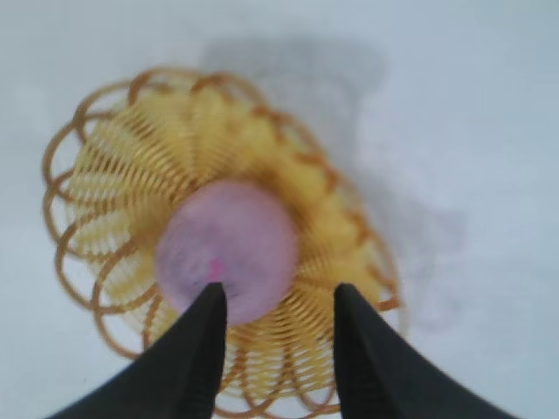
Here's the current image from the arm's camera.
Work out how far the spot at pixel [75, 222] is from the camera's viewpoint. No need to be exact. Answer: Approx. 21 cm
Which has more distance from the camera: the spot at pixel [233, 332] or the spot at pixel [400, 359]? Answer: The spot at pixel [233, 332]
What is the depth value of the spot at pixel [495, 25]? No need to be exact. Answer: Approx. 20 cm
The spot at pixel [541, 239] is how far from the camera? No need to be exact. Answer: Approx. 22 cm
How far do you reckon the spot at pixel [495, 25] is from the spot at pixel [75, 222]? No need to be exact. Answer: Approx. 21 cm
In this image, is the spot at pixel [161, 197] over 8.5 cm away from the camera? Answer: Yes
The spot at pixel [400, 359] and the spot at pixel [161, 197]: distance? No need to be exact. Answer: Approx. 15 cm
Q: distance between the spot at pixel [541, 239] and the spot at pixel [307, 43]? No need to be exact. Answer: Approx. 15 cm
